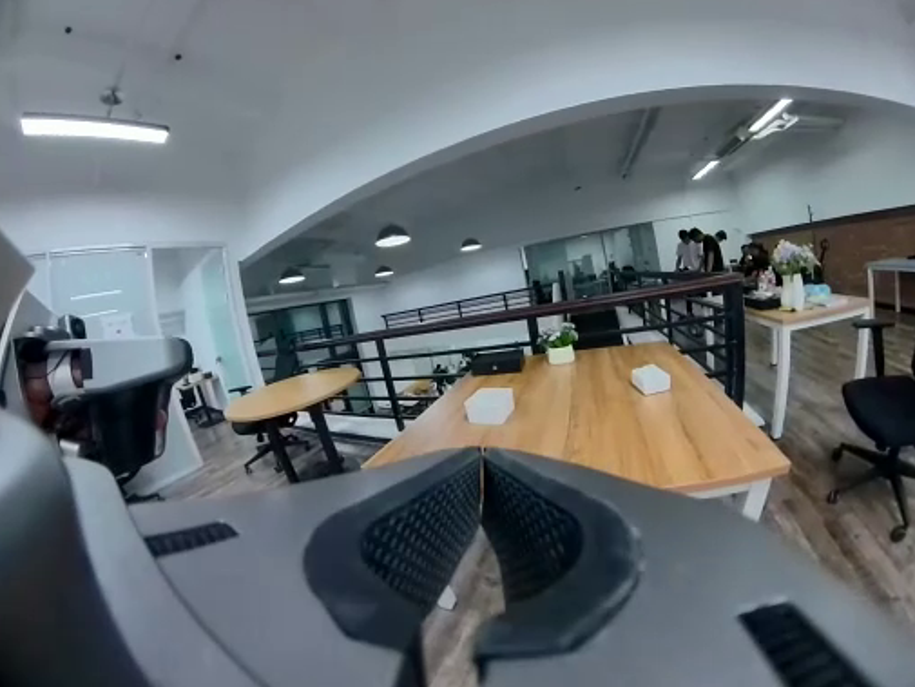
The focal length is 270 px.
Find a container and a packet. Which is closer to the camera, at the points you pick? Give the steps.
Container: pixel (488, 403), depth ≈ 87.7 cm
Packet: pixel (651, 379), depth ≈ 79.5 cm
Depths: 79.5 < 87.7
Closer: packet
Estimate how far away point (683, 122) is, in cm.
343.5
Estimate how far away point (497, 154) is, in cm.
452.3
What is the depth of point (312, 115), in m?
2.087
